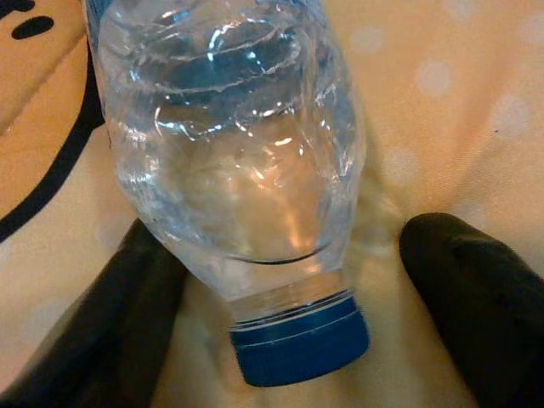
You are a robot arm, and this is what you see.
* **the blue cap tip-to-tip length:** 0.03 meters
* **the bottle @ <235, 127> / the blue cap @ <291, 350> distance:** 0.05 meters
